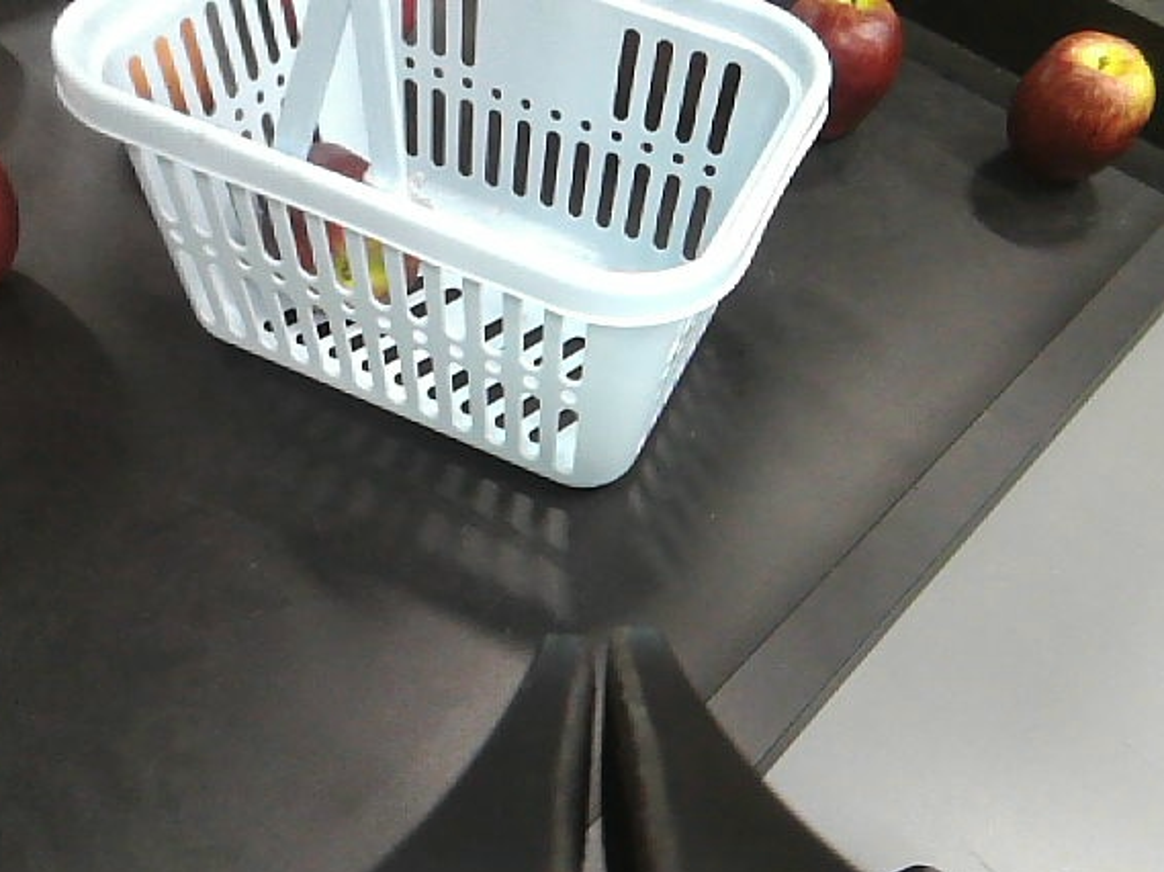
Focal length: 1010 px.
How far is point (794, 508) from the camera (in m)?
0.466
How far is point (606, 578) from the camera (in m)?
0.434
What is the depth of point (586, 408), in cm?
39.8
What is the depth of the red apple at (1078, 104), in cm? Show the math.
Real span ~ 7.2 cm
Endpoints: (1036, 62), (1124, 150)
Apparent span = sqrt((1124 - 1036)**2 + (150 - 62)**2) = 124 px
Depth = focal length * real span / apparent span = 1010 * 7.2 / 124 = 58.6 cm
